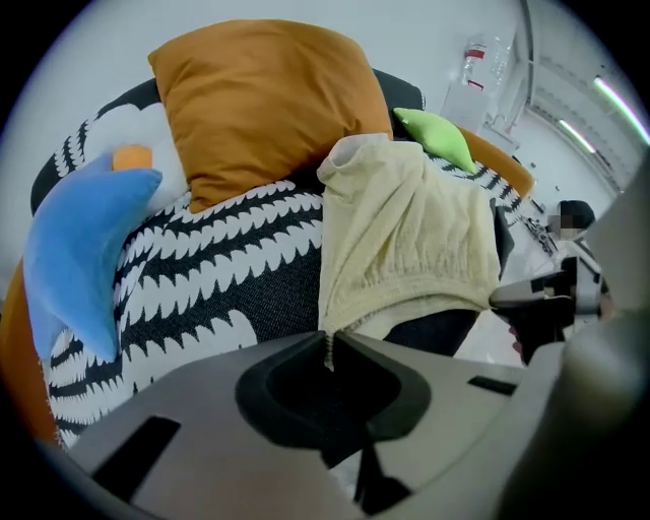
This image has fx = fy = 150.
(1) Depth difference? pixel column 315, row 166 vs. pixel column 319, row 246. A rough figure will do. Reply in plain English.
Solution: Seen from the camera, pixel column 315, row 166 lies further off than pixel column 319, row 246 by about 4 in.
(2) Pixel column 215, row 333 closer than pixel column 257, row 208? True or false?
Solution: True
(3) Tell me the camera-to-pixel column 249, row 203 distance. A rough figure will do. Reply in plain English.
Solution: Pixel column 249, row 203 is at a depth of 8 in.
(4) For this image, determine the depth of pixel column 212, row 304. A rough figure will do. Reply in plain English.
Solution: In camera coordinates, pixel column 212, row 304 has a depth of 5 in.
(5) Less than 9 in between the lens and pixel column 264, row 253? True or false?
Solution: True
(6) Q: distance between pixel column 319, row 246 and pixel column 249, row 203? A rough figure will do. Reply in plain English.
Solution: The 3D distance between pixel column 319, row 246 and pixel column 249, row 203 comes to 5 in.
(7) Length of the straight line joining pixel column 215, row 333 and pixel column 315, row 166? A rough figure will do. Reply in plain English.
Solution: The direct distance between pixel column 215, row 333 and pixel column 315, row 166 works out to 12 in.
